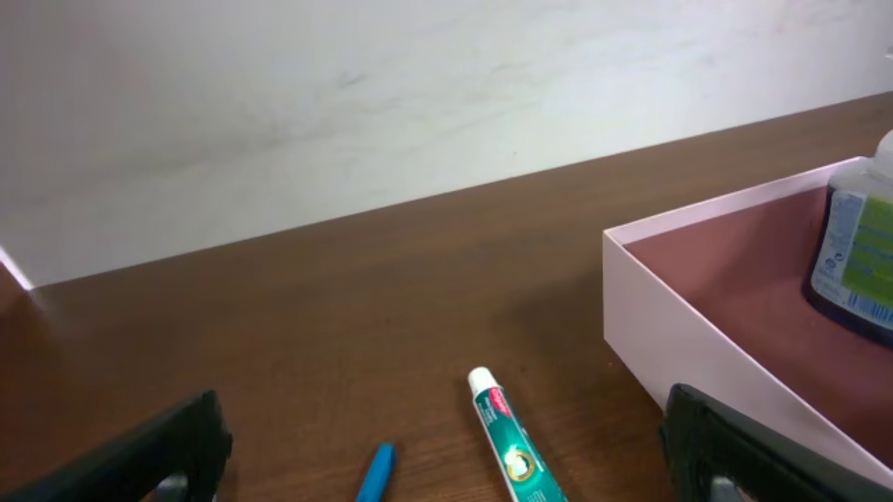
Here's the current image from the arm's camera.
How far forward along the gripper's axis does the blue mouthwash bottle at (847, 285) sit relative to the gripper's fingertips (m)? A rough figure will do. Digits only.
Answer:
0.18
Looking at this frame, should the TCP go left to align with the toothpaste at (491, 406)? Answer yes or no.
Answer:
No.
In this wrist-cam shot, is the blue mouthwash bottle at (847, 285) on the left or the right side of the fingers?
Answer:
right
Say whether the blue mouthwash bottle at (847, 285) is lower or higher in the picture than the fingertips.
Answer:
Higher.
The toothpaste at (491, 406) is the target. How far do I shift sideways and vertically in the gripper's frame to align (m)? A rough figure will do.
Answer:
0.03 to the right / 0.13 down
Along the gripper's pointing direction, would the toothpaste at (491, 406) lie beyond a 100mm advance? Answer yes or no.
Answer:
Yes.
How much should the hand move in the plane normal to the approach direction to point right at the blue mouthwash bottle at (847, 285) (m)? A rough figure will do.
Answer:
0.25 to the right / 0.07 down
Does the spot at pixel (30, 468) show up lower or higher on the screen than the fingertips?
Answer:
Lower.
